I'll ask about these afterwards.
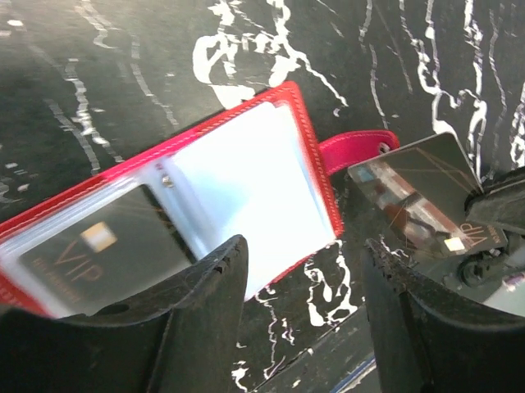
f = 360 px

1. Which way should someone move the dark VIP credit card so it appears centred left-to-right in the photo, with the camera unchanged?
right
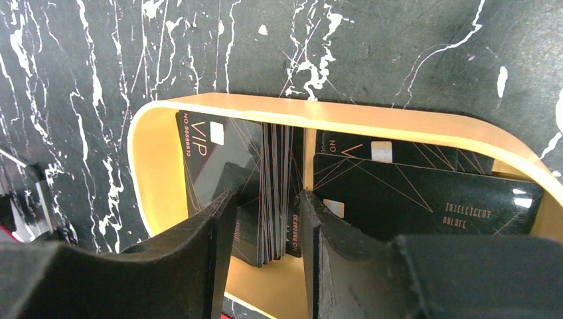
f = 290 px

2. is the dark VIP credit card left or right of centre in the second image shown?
right
